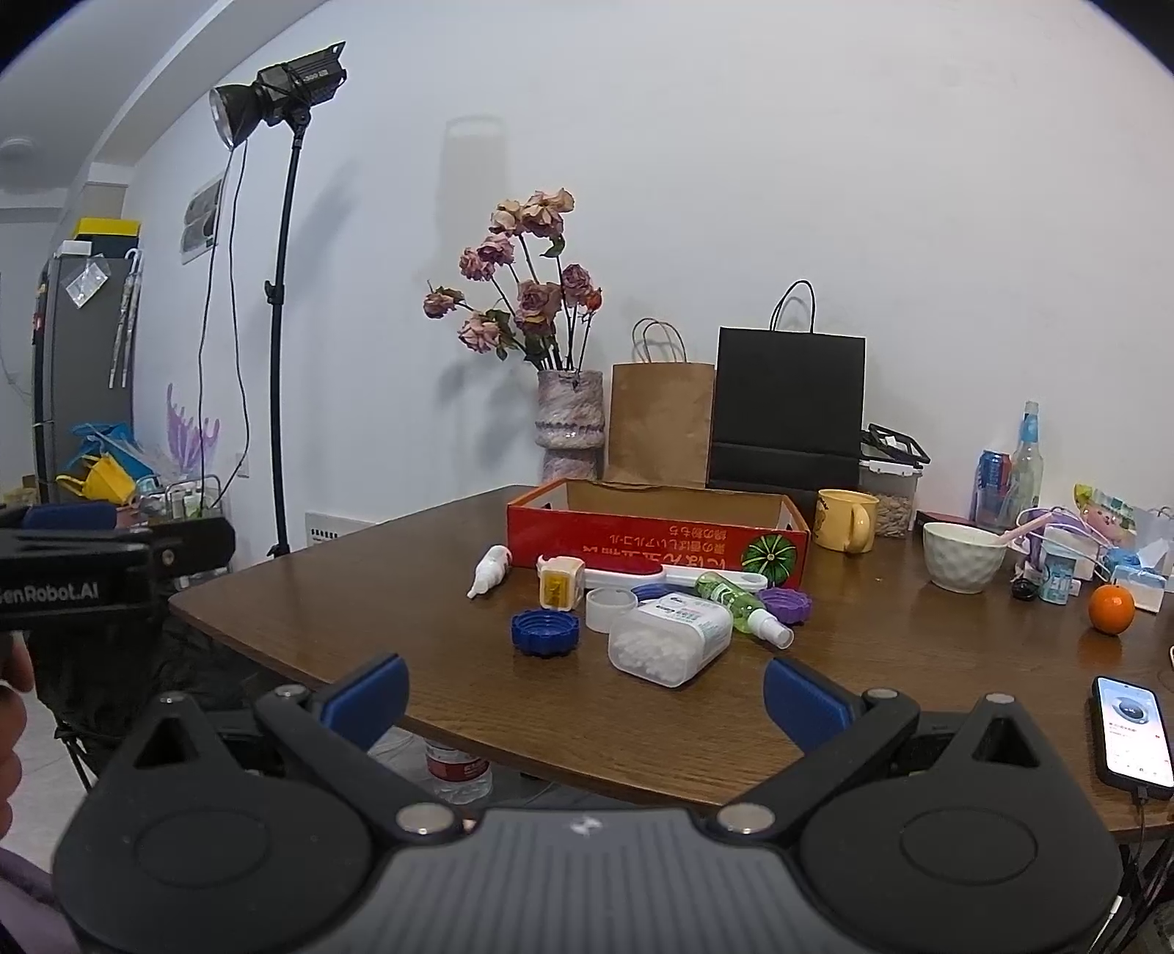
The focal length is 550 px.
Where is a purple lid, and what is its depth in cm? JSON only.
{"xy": [789, 607], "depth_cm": 46.4}
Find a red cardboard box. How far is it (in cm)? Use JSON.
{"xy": [564, 518], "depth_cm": 58.5}
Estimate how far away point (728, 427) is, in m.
0.884
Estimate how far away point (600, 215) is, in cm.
98.8
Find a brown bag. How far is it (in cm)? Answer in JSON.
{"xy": [662, 402], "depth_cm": 96.9}
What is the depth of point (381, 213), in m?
1.194
